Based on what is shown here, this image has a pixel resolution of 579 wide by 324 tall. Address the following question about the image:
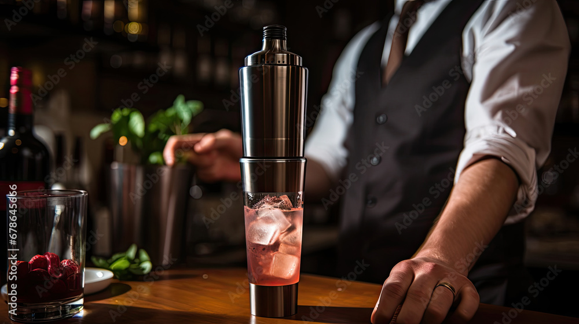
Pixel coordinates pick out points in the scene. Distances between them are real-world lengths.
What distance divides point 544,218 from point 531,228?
0.35ft

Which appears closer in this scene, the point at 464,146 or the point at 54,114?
the point at 464,146

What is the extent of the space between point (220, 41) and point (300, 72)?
104 inches

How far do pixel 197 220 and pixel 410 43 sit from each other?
1.65m

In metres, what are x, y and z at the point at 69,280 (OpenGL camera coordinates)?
(-0.30, -0.16, -0.58)

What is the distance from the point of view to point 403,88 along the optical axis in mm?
1305

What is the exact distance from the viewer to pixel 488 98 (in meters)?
1.02

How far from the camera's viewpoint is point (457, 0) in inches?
49.3

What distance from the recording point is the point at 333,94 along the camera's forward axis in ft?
5.33

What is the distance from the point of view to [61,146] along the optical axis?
5.76 ft

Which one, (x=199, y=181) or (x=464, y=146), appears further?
(x=199, y=181)

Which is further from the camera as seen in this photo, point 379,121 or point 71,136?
point 71,136

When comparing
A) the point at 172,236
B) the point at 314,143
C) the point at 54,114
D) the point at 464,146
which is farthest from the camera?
the point at 54,114

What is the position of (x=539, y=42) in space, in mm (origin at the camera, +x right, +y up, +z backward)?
(584, 280, -1018)

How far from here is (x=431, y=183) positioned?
50.8 inches

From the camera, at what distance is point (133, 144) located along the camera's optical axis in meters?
0.95

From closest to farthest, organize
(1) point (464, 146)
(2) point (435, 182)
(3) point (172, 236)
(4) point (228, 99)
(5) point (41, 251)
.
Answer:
(5) point (41, 251), (3) point (172, 236), (1) point (464, 146), (2) point (435, 182), (4) point (228, 99)

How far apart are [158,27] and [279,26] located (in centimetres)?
229

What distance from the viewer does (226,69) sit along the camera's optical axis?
306 centimetres

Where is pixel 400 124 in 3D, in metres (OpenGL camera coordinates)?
(0.33, 0.11, -1.31)

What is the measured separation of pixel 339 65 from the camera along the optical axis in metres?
1.68

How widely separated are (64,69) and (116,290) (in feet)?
5.37

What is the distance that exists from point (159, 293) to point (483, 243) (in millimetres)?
577
